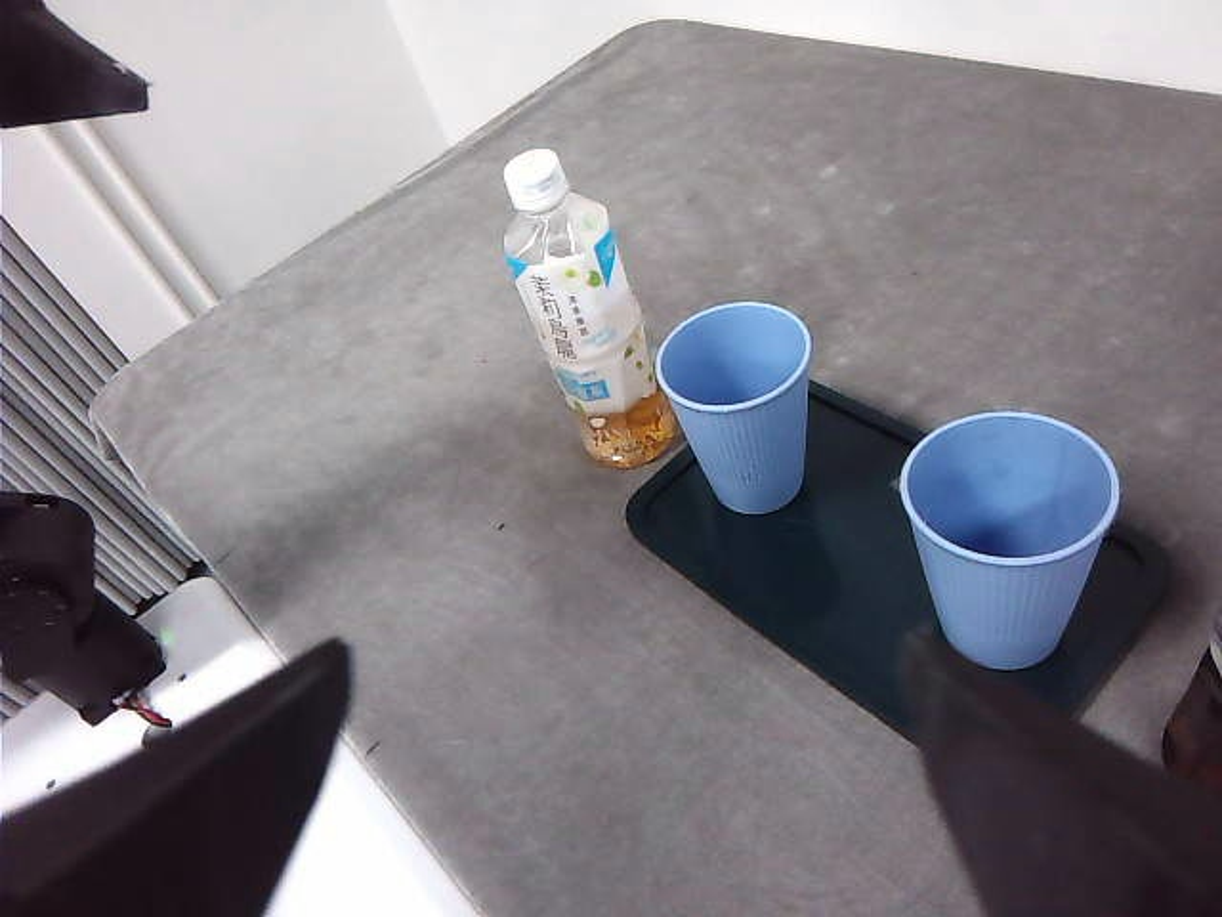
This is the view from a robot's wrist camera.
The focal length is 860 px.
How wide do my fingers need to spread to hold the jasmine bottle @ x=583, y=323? about 5.9 cm
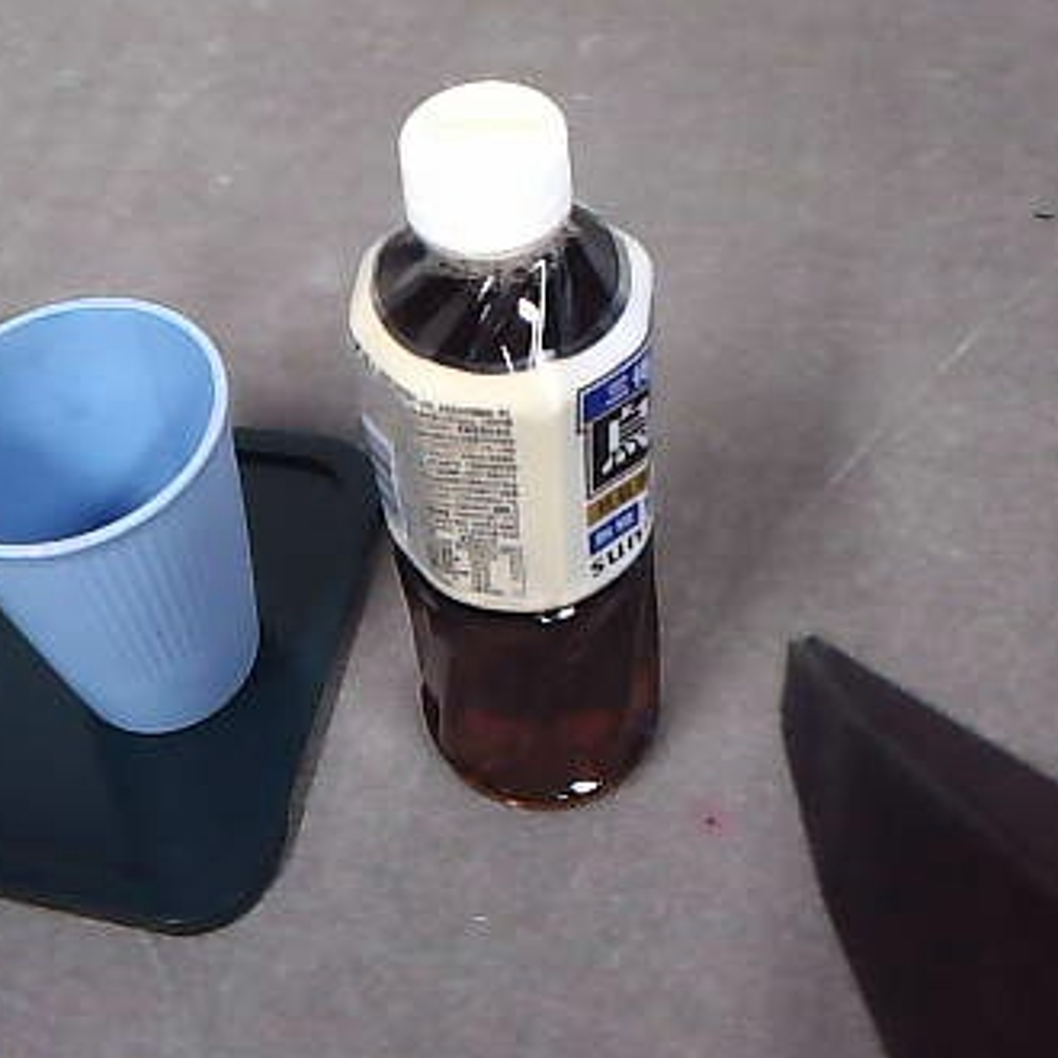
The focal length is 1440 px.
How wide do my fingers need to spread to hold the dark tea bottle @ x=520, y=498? about 5.7 cm
